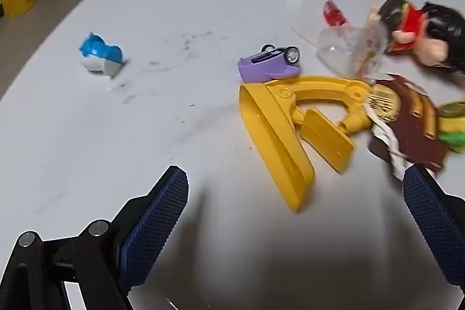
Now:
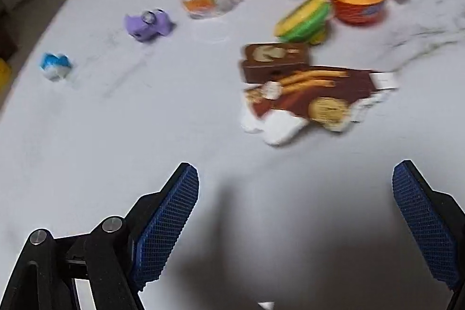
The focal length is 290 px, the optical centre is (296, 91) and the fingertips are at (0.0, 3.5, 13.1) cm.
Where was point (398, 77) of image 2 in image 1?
out of view
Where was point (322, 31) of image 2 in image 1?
out of view
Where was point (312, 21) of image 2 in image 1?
out of view
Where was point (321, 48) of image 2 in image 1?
[458, 159]
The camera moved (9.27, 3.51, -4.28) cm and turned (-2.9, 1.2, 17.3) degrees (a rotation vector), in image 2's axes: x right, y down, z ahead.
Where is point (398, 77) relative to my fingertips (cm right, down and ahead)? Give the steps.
In image 1: out of view, so can't triangulate
Estimated depth ≈ 18.8 cm
Right of the camera ≈ 6.9 cm
Down from the camera ≈ -1.0 cm
From the fingertips = (right, down, depth) - fingertips = (6.9, -1.0, 18.8) - (0.0, 3.5, 13.1) = (6.9, -4.5, 5.7) cm
Between the fingers? no
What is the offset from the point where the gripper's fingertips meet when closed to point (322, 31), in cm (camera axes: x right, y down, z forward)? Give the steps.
In image 1: out of view, so can't triangulate
Estimated depth ≈ 20.5 cm
Right of the camera = (x - centre x) × depth / focal length = (322 - 296) × 20.5 / 290 = 1.8 cm
Down from the camera = (y - centre y) × depth / focal length = (31 - 91) × 20.5 / 290 = -4.2 cm
From the fingertips = (right, down, depth) - fingertips = (1.8, -4.2, 20.5) - (0.0, 3.5, 13.1) = (1.8, -7.7, 7.4) cm
Between the fingers? no
